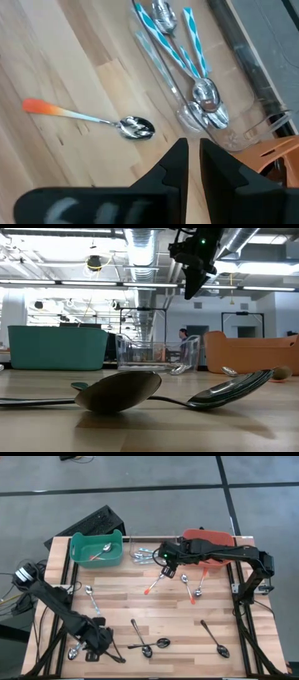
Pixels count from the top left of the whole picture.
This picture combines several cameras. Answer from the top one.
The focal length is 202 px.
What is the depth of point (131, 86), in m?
0.296
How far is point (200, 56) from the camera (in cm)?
31.6
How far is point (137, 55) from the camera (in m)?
0.304
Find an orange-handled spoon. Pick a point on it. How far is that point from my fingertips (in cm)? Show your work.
Where the fingertips would meet: at (194, 147), depth ≈ 10.9 cm
Orange-handled spoon: at (88, 118), depth ≈ 27.1 cm
Ahead = object depth − fingertip depth = 27.1 − 10.9 = 16.2 cm
Right of the fingertips ≈ -12.8 cm
Down from the fingertips ≈ -1.1 cm
Total distance = √(ahead² + right² + down²) = √(16.2² + (-12.8)² + (-1.1)²) = 20.7 cm
